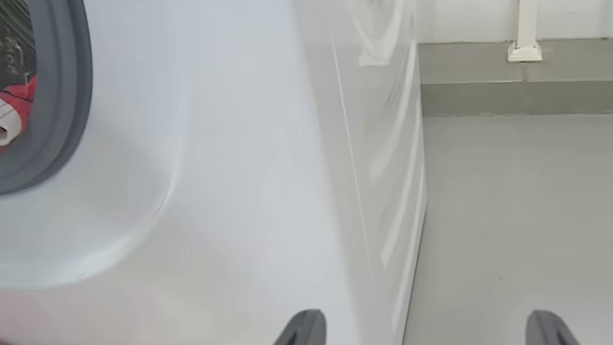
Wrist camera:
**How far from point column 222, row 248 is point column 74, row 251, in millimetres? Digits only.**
140

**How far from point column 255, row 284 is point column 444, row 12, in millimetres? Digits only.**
878

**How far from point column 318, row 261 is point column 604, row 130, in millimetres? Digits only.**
759

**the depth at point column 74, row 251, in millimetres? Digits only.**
426

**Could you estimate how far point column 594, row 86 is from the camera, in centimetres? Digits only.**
92.2

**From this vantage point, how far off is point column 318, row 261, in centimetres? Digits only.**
33.9

